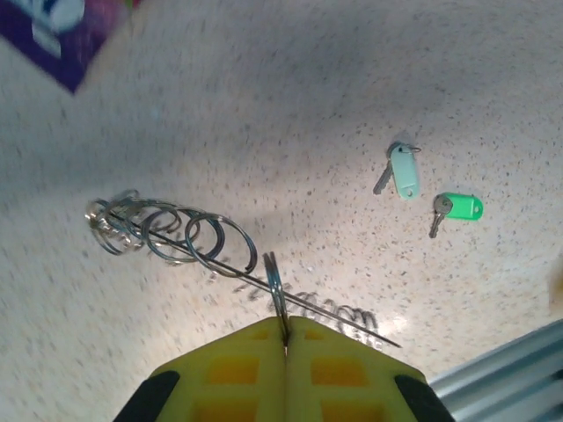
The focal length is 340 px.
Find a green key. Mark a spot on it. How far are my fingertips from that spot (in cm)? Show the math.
Where the fingertips would meet: at (286, 336), depth ≈ 9.3 cm
Green key: at (468, 206), depth ≈ 31.6 cm
Ahead = object depth − fingertip depth = 31.6 − 9.3 = 22.3 cm
Right of the fingertips ≈ 17.2 cm
Down from the fingertips ≈ -3.8 cm
Total distance = √(ahead² + right² + down²) = √(22.3² + 17.2² + (-3.8)²) = 28.4 cm
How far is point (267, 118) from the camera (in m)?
0.28
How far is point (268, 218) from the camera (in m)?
0.28
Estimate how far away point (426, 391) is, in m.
0.06
